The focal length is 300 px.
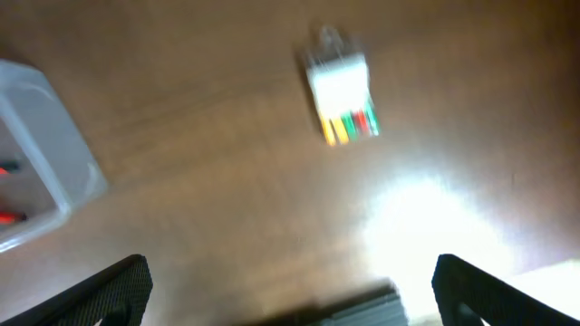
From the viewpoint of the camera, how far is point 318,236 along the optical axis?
16.09 inches

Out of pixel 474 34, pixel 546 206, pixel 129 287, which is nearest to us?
pixel 129 287

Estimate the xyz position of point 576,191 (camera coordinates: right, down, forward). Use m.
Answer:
(0.407, 0.042, 0.411)

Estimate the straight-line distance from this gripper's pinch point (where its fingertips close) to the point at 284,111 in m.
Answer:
0.296

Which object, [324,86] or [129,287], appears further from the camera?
[324,86]

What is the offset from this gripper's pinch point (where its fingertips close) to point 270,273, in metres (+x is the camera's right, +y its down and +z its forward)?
(-0.024, 0.124, 0.322)

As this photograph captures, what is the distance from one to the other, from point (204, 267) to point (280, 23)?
338 millimetres

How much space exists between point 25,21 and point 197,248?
0.344 metres

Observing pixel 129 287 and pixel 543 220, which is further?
pixel 543 220

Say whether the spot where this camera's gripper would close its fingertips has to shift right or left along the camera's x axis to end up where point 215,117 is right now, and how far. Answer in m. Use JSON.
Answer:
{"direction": "left", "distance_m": 0.091}

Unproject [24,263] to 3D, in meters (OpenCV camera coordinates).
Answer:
(-0.359, 0.140, 0.399)

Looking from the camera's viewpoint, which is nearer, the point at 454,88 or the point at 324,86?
the point at 324,86

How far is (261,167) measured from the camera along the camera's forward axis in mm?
386

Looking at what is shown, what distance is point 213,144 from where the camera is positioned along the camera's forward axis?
1.240ft

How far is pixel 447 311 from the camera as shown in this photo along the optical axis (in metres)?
0.086

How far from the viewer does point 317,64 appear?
1.171ft

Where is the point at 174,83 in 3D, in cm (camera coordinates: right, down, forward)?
(-13.9, -9.7, 36.2)

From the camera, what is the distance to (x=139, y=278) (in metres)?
0.090

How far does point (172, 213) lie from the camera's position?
393mm

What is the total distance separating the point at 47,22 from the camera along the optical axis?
34.4cm

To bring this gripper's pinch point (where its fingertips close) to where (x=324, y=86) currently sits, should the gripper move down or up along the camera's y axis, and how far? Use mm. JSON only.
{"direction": "up", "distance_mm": 123}

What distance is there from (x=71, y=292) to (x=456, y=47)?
43.5 cm

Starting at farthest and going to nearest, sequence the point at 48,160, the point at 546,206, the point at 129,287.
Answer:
the point at 546,206, the point at 48,160, the point at 129,287

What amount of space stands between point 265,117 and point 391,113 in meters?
0.164

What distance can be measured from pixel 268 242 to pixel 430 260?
23.5 cm

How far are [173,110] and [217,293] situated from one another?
0.263 meters

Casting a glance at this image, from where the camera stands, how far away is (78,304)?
0.066 metres
